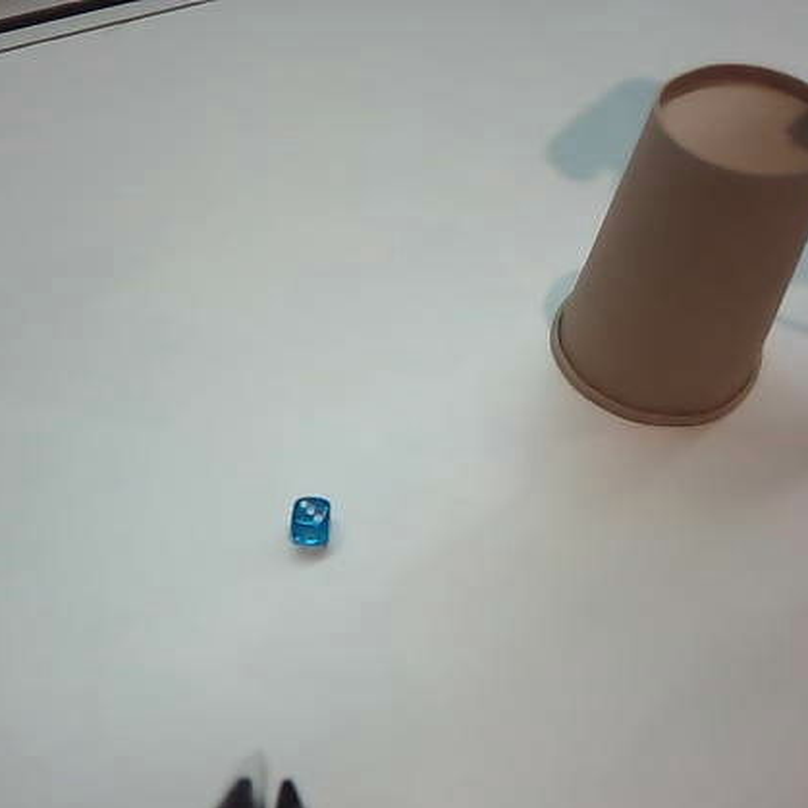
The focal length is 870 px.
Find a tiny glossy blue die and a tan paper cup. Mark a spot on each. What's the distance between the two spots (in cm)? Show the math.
Tiny glossy blue die: at (311, 515), depth ≈ 26.3 cm
Tan paper cup: at (662, 326), depth ≈ 27.4 cm
Difference across the image ≈ 12.4 cm
Depth difference = 27.4 - 26.3 = 1.1 cm
Distance = sqrt(difference across the image^2 + depth difference^2) = sqrt(12.4^2 + 1.1^2) = 12.4 cm
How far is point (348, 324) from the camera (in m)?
0.326
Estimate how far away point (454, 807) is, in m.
0.229
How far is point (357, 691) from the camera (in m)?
0.246
